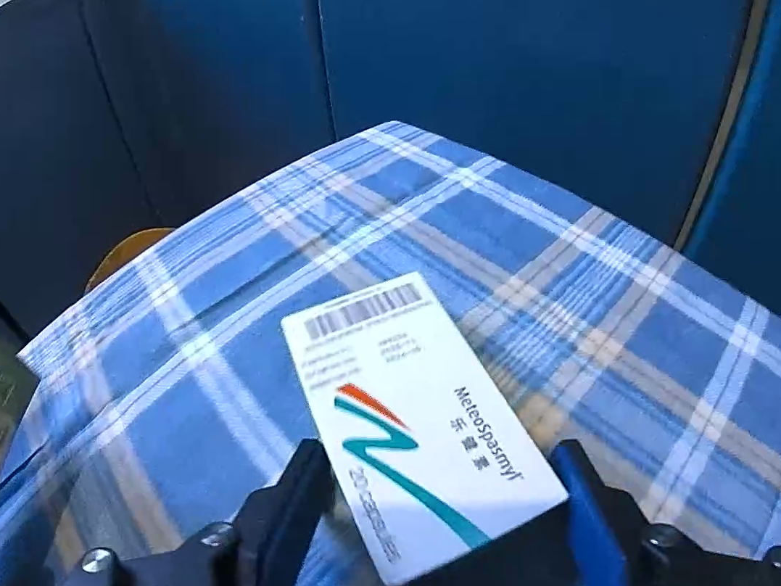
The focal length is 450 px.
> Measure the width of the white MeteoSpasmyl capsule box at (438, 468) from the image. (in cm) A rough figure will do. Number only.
5
